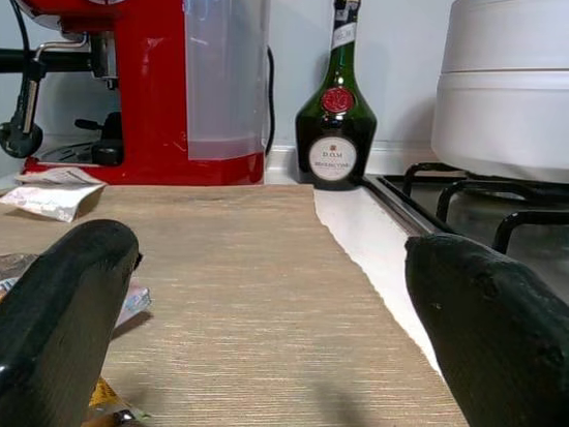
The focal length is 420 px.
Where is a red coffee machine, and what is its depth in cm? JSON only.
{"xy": [172, 35], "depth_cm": 38.3}
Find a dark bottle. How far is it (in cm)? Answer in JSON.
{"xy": [335, 123], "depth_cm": 48.6}
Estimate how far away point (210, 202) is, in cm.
41.0
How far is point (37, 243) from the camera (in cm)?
31.4
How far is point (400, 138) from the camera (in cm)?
58.4
